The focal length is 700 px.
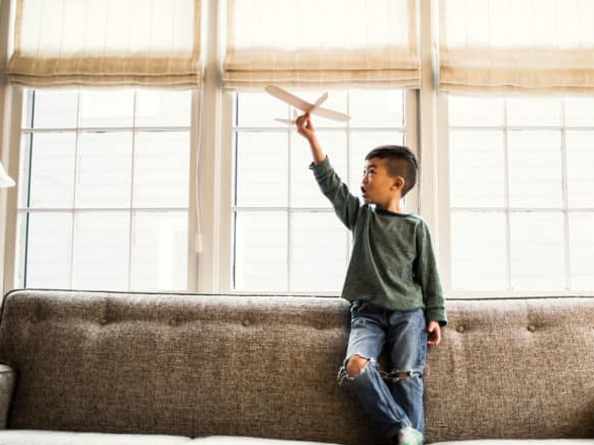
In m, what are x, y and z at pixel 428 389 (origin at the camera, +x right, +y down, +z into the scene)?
(0.45, 0.57, 2.37)

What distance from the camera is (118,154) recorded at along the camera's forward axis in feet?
10.5

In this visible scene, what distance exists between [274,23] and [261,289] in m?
1.17

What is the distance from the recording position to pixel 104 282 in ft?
10.2

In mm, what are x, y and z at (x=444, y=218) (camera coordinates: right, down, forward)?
(638, -15, 3010)

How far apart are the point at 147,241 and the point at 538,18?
1973 mm

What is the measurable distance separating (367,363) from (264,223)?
105 cm

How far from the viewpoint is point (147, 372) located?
7.96 feet

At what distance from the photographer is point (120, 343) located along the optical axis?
2.49 meters

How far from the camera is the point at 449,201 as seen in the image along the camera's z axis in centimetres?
303

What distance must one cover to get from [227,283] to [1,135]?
1209mm

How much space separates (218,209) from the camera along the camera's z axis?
306 cm

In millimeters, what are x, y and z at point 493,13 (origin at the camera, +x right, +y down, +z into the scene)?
(858, -913, 3053)

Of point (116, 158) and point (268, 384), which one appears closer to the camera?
point (268, 384)

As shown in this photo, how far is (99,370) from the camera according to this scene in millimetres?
2445

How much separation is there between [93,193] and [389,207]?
1.36 metres

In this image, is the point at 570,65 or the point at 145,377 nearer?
the point at 145,377

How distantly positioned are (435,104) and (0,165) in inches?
70.6

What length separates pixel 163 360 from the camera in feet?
8.01

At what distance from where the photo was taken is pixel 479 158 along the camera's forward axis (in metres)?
3.09

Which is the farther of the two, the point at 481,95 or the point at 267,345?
the point at 481,95
